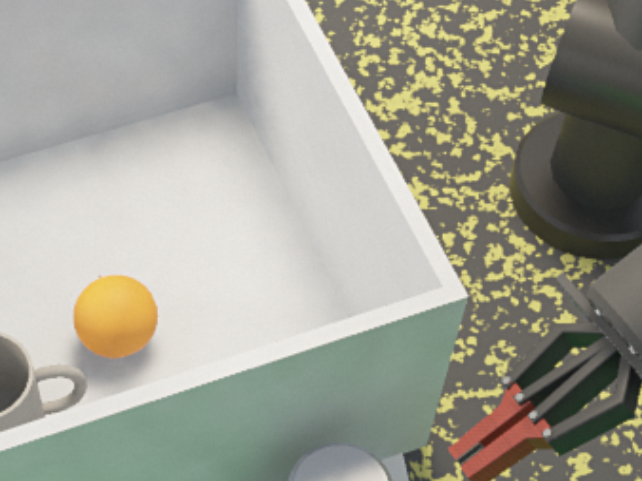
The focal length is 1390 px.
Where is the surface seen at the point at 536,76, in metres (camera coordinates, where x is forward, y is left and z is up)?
(1.323, -0.200, 0.151)

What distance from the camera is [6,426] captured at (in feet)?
3.280

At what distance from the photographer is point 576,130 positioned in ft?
3.763

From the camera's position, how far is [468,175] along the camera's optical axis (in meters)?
1.252

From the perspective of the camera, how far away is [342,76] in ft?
3.341

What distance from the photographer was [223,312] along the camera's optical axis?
1153mm

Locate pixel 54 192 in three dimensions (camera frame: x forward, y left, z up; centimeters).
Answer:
(121.3, 23.4, 4.2)

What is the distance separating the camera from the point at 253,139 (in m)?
1.258

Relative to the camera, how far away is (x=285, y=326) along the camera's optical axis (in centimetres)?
114.9

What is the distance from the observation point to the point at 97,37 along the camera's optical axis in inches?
45.50

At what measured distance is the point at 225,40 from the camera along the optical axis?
1.224m
